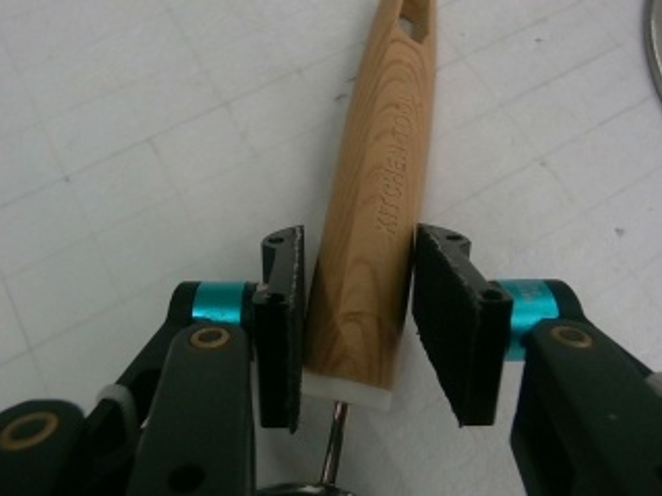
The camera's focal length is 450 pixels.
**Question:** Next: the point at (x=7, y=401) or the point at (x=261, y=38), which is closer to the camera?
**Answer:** the point at (x=7, y=401)

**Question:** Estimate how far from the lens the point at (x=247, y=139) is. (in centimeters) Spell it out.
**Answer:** twelve centimetres

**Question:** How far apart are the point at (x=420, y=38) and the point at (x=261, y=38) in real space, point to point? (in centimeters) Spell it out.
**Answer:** five centimetres

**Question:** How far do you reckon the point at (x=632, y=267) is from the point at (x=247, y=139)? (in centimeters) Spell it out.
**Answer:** eleven centimetres

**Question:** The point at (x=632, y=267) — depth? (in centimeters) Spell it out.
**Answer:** twelve centimetres

